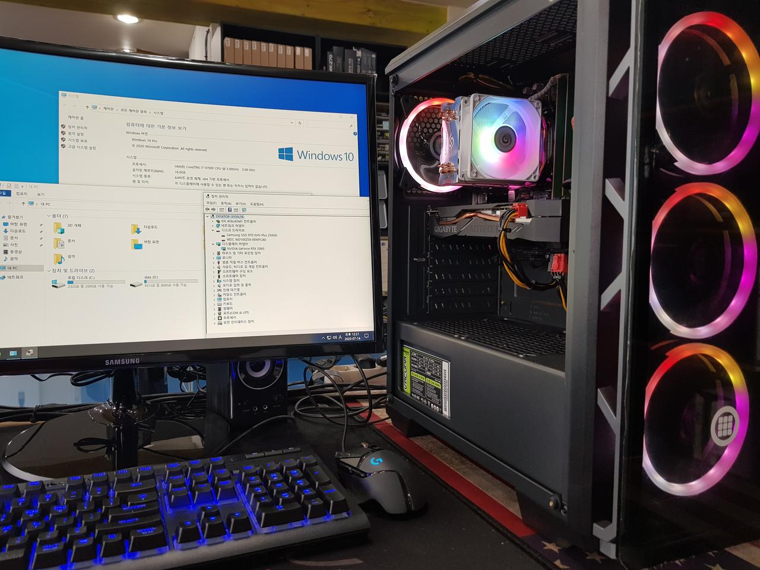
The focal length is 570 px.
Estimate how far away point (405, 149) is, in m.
0.726
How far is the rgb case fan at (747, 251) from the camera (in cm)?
44.1
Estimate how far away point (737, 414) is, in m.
0.438
